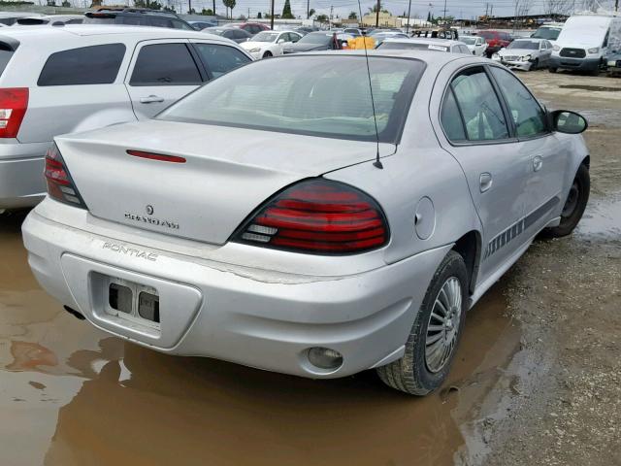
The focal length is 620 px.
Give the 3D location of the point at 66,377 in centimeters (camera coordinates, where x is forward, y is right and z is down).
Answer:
(291, -114, 67)

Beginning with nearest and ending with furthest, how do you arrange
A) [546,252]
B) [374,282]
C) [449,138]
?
[374,282] < [449,138] < [546,252]

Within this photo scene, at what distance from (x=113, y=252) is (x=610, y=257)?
12.7 ft

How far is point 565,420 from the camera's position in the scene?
269cm

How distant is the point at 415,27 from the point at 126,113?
2640 inches

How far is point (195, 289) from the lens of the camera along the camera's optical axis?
2205 millimetres

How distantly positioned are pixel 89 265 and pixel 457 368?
1.84m

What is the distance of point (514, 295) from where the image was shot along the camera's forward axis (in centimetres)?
402

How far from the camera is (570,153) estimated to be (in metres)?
4.43

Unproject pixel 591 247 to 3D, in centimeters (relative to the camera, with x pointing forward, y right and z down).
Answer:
(502, 227, 11)

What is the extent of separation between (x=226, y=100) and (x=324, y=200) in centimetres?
127

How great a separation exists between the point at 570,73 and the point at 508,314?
2653cm

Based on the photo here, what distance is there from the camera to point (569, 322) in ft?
11.9

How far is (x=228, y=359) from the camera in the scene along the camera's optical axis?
7.68 feet

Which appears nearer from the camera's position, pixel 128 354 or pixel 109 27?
pixel 128 354

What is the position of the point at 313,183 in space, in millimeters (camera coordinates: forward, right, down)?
(2207, 12, -174)

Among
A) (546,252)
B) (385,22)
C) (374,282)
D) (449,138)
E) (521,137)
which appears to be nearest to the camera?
(374,282)

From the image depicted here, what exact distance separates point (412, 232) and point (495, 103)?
155 centimetres

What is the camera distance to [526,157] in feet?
11.6

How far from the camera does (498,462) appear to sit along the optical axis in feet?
7.98

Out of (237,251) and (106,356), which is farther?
(106,356)

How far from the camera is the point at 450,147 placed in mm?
2854

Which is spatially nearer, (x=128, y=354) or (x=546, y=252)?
(x=128, y=354)
